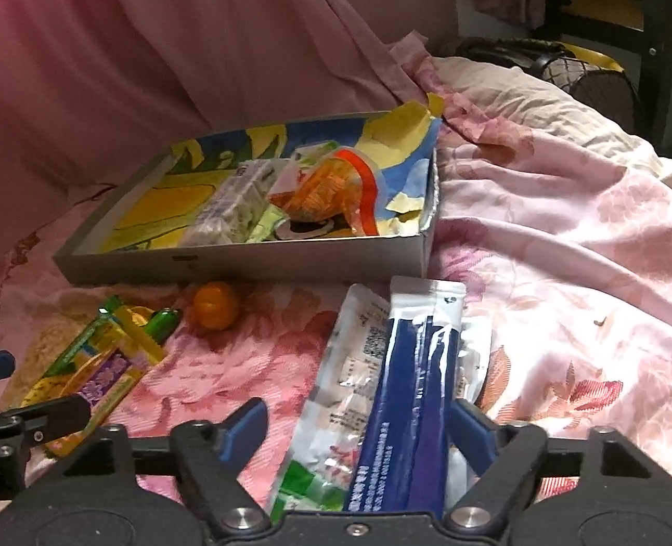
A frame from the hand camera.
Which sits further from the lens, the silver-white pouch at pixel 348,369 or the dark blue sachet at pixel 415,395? The silver-white pouch
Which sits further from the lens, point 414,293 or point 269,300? Point 269,300
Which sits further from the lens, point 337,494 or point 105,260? Point 105,260
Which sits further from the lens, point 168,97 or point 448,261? Point 168,97
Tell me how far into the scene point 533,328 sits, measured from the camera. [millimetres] 215 mm
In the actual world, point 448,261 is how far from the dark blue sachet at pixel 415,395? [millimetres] 137 mm
